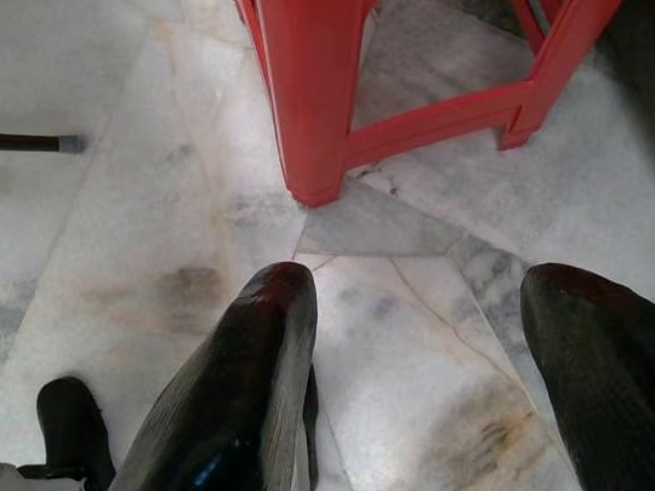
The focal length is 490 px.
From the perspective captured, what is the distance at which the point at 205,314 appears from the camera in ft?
2.21

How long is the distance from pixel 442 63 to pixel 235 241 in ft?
1.29

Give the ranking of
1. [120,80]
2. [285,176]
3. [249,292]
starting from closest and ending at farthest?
[249,292]
[285,176]
[120,80]

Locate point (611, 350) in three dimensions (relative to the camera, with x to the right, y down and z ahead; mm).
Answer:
(40, 15, 67)

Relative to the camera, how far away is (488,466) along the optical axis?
0.63 metres

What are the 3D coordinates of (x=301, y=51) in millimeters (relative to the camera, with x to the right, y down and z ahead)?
(-18, -133, 334)

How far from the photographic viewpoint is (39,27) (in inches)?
29.39

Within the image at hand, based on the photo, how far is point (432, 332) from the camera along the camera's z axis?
656mm

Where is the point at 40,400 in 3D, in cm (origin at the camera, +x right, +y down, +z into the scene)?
(-37.6, 20.4, 65.1)

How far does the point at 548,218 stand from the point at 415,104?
0.25 m

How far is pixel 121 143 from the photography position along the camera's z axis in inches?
28.03

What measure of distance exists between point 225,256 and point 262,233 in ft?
0.20

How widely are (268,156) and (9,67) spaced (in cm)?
41.8

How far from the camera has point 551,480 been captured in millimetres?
626

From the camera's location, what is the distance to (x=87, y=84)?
72.8cm

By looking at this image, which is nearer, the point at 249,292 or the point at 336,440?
the point at 249,292

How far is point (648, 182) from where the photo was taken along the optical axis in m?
0.67

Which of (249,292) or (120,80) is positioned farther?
(120,80)

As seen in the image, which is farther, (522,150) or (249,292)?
(522,150)

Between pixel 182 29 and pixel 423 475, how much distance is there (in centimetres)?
71.9

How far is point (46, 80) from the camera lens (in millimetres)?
733

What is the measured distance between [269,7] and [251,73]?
0.43m

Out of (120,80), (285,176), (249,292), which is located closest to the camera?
(249,292)
